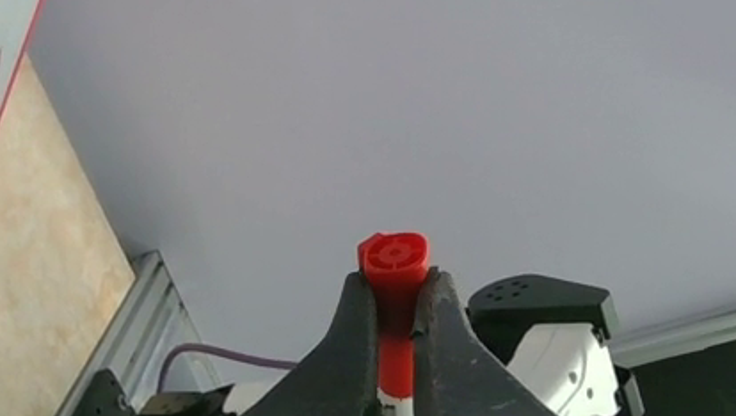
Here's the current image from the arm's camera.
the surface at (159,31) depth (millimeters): 800
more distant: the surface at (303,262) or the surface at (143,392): surface at (303,262)
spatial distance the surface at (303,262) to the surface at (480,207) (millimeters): 218
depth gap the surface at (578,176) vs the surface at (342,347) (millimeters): 750
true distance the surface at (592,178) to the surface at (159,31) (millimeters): 495
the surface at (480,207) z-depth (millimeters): 874
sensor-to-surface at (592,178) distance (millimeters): 854
